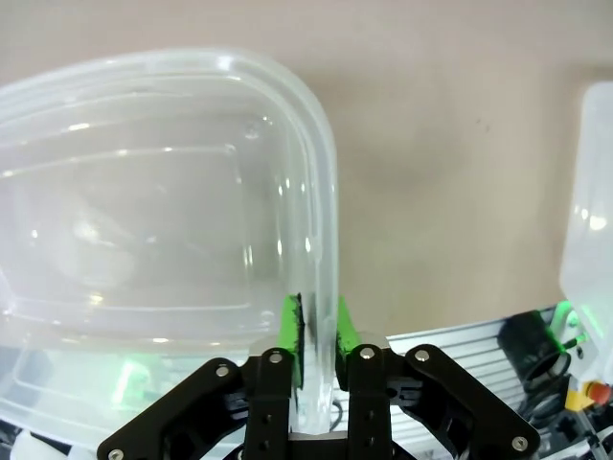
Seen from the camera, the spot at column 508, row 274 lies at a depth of twenty-three centimetres.
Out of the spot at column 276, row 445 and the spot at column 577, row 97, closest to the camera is the spot at column 276, row 445.
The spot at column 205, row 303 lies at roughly twenty-two centimetres from the camera.
